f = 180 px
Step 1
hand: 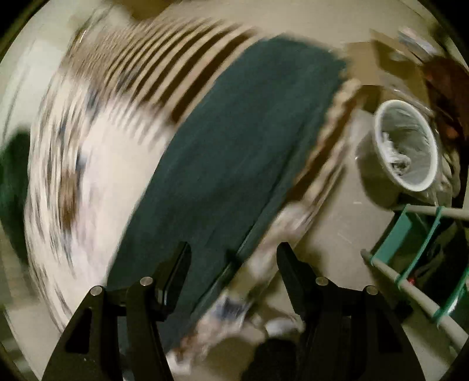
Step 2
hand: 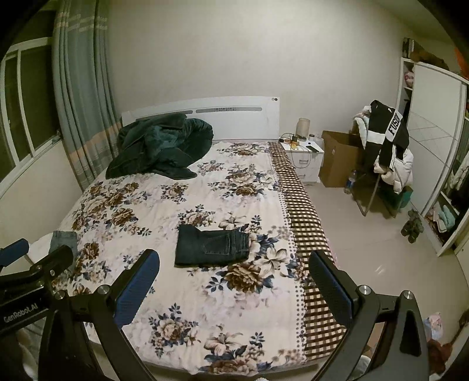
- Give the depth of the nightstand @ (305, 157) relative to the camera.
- ~178.0 cm
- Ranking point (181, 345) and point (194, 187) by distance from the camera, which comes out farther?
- Point (194, 187)
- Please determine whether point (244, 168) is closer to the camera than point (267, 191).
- Nope
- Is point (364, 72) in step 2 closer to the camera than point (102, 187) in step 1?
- Nope
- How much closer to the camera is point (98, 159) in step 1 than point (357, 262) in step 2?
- 93.4 cm
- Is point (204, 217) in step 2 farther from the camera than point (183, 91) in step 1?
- Yep
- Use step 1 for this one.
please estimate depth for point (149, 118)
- ~24.7 cm
